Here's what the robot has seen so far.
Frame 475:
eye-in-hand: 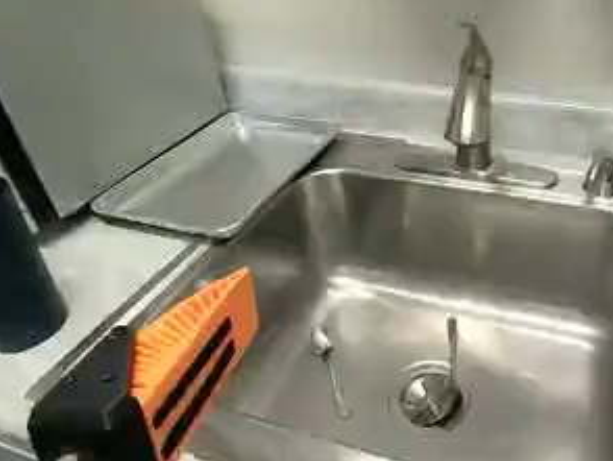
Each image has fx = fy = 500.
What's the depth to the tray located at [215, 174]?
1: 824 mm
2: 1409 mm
1
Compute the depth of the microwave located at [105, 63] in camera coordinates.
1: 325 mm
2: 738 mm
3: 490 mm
2
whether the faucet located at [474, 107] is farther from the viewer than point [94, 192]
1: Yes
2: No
2
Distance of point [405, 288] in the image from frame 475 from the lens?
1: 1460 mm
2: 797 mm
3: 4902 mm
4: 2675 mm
2
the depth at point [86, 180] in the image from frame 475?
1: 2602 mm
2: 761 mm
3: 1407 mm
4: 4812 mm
2
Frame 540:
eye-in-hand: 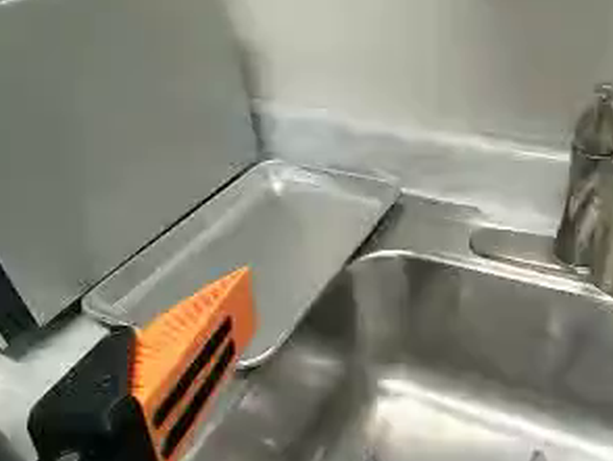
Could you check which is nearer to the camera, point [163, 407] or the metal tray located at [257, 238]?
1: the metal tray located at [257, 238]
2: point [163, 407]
2
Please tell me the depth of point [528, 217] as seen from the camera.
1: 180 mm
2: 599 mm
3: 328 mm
2
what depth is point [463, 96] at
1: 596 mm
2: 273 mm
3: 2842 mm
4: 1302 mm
1
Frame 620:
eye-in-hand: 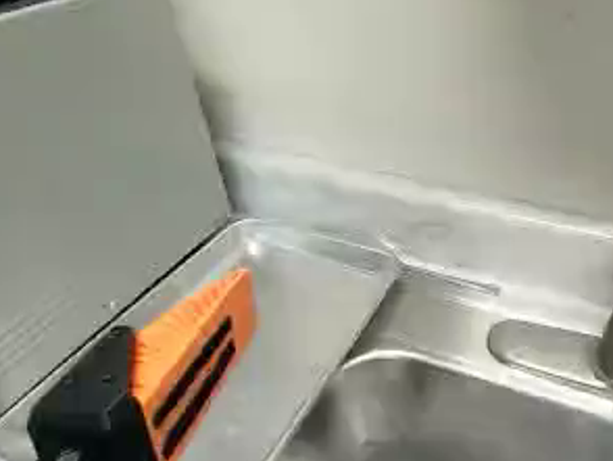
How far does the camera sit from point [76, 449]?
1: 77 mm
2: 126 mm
2
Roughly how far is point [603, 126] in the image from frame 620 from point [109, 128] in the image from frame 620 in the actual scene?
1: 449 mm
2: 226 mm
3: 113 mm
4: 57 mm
1
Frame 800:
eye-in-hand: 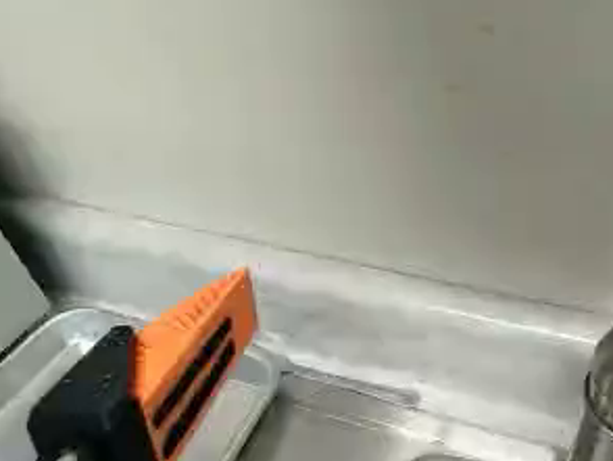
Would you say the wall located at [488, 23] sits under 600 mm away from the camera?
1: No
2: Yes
2
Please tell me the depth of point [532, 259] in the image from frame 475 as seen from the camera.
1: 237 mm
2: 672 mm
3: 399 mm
2
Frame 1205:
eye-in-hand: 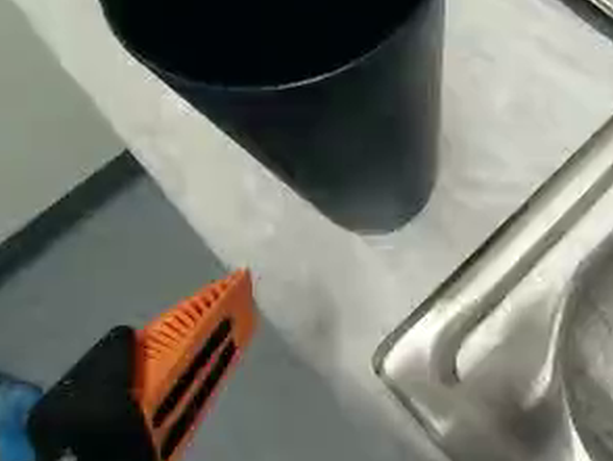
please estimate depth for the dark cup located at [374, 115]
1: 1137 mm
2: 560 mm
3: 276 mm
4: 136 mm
4
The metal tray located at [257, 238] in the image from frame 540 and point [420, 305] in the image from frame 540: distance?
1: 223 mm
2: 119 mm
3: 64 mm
1
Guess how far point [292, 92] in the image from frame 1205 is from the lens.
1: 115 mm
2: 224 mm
1
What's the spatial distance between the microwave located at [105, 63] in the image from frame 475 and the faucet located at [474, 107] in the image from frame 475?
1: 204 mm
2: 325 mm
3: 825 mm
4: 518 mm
4
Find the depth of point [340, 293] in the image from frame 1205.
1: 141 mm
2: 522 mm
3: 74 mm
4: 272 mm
4
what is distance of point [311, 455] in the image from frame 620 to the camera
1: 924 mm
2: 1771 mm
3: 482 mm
3
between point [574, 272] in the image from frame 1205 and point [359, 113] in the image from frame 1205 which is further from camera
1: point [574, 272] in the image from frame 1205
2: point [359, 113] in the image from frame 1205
1
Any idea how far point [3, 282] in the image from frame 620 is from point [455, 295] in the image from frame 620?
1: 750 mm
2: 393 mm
2
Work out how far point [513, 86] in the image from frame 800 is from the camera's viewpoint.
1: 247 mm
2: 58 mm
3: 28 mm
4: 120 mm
1
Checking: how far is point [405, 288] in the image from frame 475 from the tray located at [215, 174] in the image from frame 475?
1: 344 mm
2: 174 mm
1
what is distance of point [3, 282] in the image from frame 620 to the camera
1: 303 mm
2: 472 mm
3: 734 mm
2
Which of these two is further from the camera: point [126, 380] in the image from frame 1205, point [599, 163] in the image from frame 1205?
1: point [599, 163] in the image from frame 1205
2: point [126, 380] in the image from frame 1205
1
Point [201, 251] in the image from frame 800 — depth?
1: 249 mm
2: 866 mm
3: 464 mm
3
